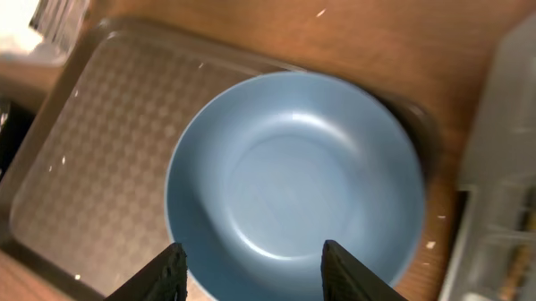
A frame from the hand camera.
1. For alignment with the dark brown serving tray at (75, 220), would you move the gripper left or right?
Left for the dark brown serving tray at (75, 220).
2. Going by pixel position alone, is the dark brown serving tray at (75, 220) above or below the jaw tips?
The dark brown serving tray at (75, 220) appears above the jaw tips in the picture.
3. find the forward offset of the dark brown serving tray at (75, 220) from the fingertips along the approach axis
Something like 18.3 centimetres.
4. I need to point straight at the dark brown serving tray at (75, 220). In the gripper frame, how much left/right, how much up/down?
The gripper should go 18.7 centimetres to the left and 11.9 centimetres down.
